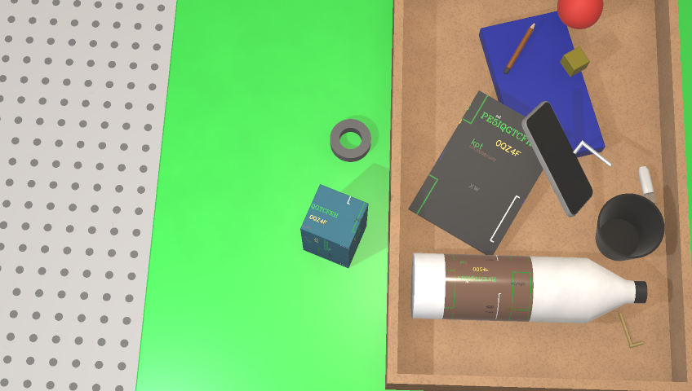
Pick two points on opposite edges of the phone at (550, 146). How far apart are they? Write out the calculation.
Real size ≈ 15.2 cm
Opposite edges: (533, 110), (581, 207)
Apparent size = √((581 - 533)² + (207 - 110)²) = 108 px
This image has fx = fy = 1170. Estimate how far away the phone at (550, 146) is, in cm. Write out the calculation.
Depth = focal length × real size / apparent size = 1170 × 15.2 / 108 = 164.7 cm
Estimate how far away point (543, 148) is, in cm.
157.9
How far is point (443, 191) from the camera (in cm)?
162.4
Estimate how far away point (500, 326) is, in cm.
160.2
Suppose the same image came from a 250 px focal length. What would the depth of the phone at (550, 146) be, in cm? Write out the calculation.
Depth = focal length × real size / apparent size = 250 × 15.2 / 108 = 35.2 cm
